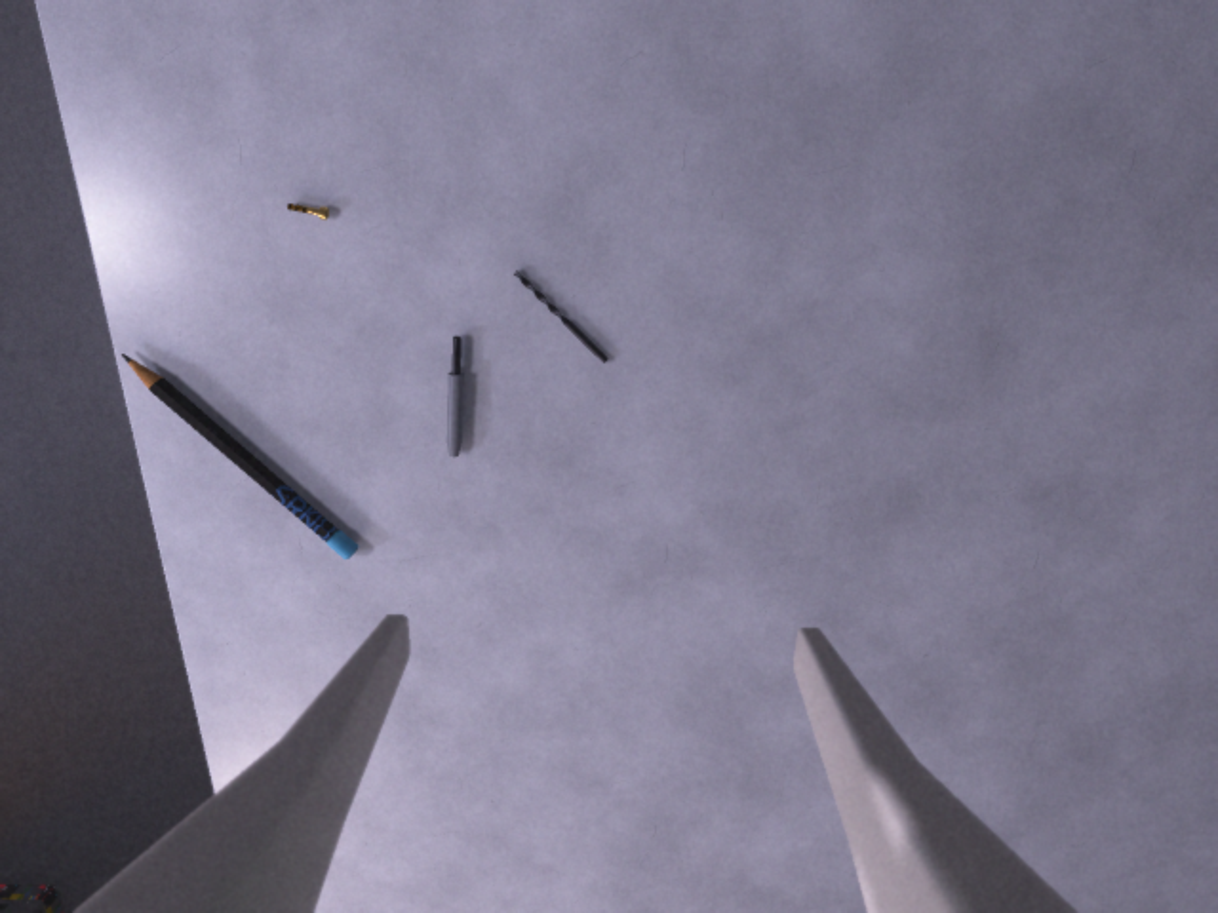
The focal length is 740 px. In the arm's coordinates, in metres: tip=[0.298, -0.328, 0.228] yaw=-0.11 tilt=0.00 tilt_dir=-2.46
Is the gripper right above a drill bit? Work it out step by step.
Drill bit: at (564, 320)
Where the gripper would land: (612, 362)
Error right in the picture ~ -0.023 m
Error up in the picture ~ 0.020 m
Picture right, in the arm's axes = (cos(yaw), sin(yaw)) = (cos(-0.11), sin(-0.11)) = (0.994, -0.110)
Picture up, in the arm's axes = (-sin(yaw), cos(yaw)) = (0.110, 0.994)
Move = error right * picture right + error up * picture up = -0.023 * (0.994, -0.110) + 0.020 * (0.110, 0.994) = (-0.021, 0.022) m
Target = tip + move = (0.298, -0.328) + (-0.021, 0.022) = (0.277, -0.306) m
Distance to move = sqrt((-0.021)**2 + 0.022**2) = 0.030 m
Lined up (within 0.02 m)? 0.030 >= 0.02, so no
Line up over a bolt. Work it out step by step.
Bolt: at (311, 210)
Where the gripper would land: (612, 362)
Error right in the picture ~ -0.134 m
Error up in the picture ~ 0.065 m
Picture right, in the arm's axes = (cos(yaw), sin(yaw)) = (cos(-0.11), sin(-0.11)) = (0.994, -0.110)
Picture up, in the arm's axes = (-sin(yaw), cos(yaw)) = (0.110, 0.994)
Move = error right * picture right + error up * picture up = -0.134 * (0.994, -0.110) + 0.065 * (0.110, 0.994) = (-0.126, 0.079) m
Target = tip + move = (0.298, -0.328) + (-0.126, 0.079) = (0.172, -0.249) m
Distance to move = sqrt((-0.126)**2 + 0.079**2) = 0.149 m
Lined up to begin with (within 0.02 m)? 0.149 >= 0.02, so no
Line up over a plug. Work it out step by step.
Plug: at (455, 402)
Where the gripper would land: (612, 362)
Error right in the picture ~ -0.073 m
Error up in the picture ~ -0.020 m
Picture right, in the arm's axes = (cos(yaw), sin(yaw)) = (cos(-0.11), sin(-0.11)) = (0.994, -0.110)
Picture up, in the arm's axes = (-sin(yaw), cos(yaw)) = (0.110, 0.994)
Move = error right * picture right + error up * picture up = -0.073 * (0.994, -0.110) + (-0.020) * (0.110, 0.994) = (-0.075, -0.012) m
Target = tip + move = (0.298, -0.328) + (-0.075, -0.012) = (0.223, -0.340) m
Distance to move = sqrt((-0.075)**2 + (-0.012)**2) = 0.076 m
Lined up to begin with (within 0.02 m)? 0.076 >= 0.02, so no
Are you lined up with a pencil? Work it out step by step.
Pencil: at (244, 461)
Where the gripper would land: (612, 362)
Error right in the picture ~ -0.178 m
Error up in the picture ~ -0.053 m
Picture right, in the arm's axes = (cos(yaw), sin(yaw)) = (cos(-0.11), sin(-0.11)) = (0.994, -0.110)
Picture up, in the arm's axes = (-sin(yaw), cos(yaw)) = (0.110, 0.994)
Move = error right * picture right + error up * picture up = -0.178 * (0.994, -0.110) + (-0.053) * (0.110, 0.994) = (-0.183, -0.033) m
Target = tip + move = (0.298, -0.328) + (-0.183, -0.033) = (0.115, -0.361) m
Distance to move = sqrt((-0.183)**2 + (-0.033)**2) = 0.186 m
Lined up (within 0.02 m)? 0.186 >= 0.02, so no
